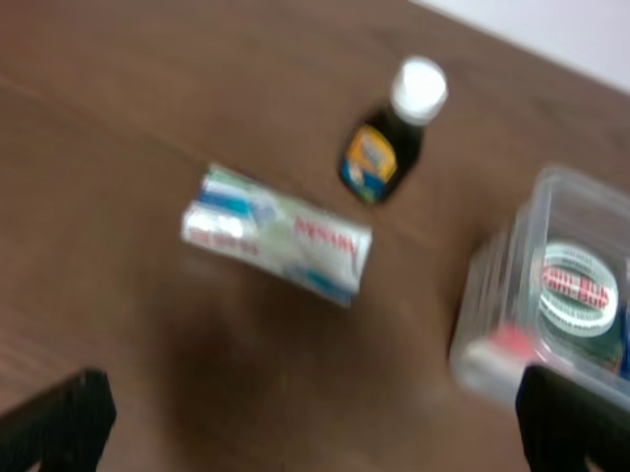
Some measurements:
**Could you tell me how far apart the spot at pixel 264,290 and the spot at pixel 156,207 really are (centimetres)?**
9.8 centimetres

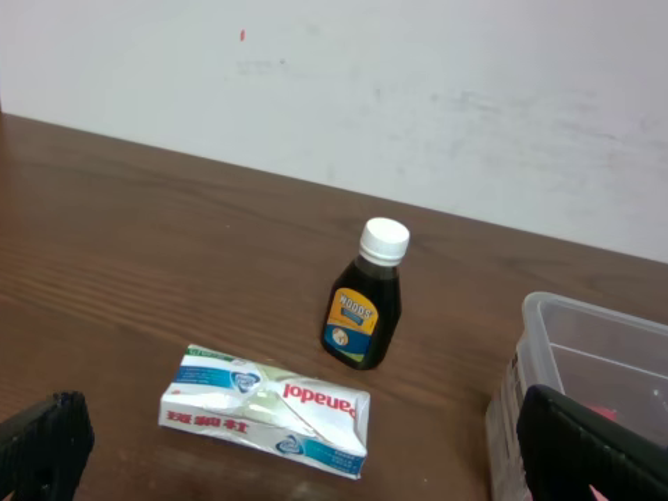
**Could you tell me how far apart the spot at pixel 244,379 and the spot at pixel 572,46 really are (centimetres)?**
49.5 centimetres

